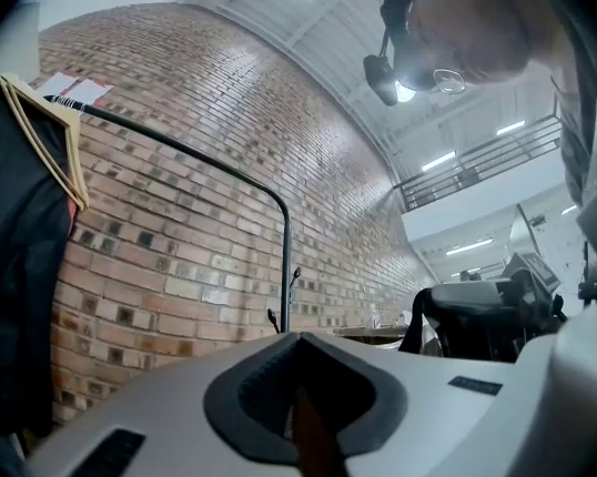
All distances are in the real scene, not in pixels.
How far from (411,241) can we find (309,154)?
3.027m

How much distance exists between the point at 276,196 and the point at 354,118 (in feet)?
15.504

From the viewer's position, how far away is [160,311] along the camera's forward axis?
1.317 feet

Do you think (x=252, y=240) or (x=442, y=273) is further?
(x=442, y=273)

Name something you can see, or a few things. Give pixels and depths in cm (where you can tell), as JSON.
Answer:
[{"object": "black rail", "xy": [204, 159], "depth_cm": 45.1}, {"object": "thin brown strip", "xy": [310, 439]}, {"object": "wooden hanger", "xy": [52, 134]}, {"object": "dark garment", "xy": [0, 244]}]

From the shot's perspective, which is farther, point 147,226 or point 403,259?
point 403,259

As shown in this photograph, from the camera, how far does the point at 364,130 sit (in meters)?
4.095

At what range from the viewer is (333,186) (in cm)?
143.2

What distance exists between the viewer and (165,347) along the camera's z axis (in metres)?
0.370

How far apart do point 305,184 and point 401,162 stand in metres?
5.731

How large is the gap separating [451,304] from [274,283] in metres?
0.661

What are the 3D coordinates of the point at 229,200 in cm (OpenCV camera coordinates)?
(-30.3, -17.0, 70.2)

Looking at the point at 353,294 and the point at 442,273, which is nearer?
the point at 353,294

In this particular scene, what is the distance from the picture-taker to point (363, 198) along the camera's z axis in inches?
74.51

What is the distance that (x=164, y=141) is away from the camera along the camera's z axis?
37.8 cm

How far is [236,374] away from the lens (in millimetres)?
57

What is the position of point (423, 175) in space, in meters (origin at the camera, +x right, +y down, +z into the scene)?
(3.177, -1.659, 3.600)

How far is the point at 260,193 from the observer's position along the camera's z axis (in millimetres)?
836
